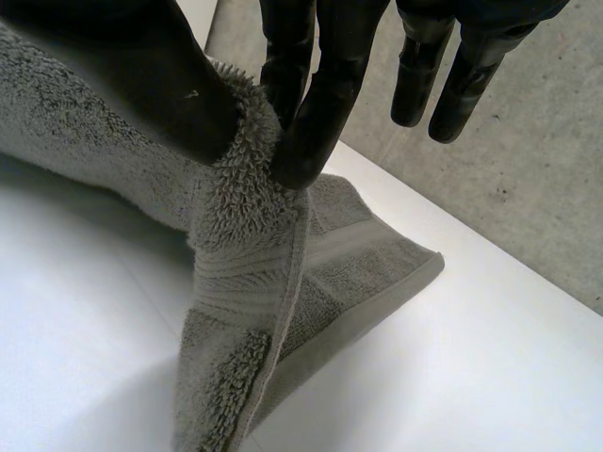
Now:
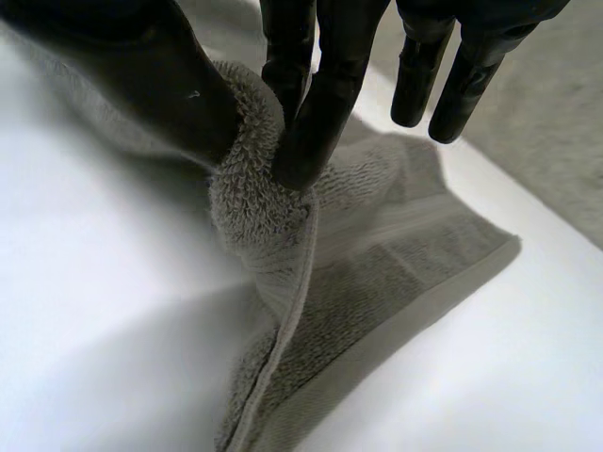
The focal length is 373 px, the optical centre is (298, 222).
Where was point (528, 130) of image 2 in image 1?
[436, 154]
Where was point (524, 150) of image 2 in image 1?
[435, 173]
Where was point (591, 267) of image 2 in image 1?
[507, 276]
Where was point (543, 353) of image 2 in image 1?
[473, 367]
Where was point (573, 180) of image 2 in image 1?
[481, 196]
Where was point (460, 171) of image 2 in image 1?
[380, 198]
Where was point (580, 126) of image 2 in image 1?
[479, 148]
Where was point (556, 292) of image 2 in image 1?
[479, 304]
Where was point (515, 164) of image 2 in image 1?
[430, 186]
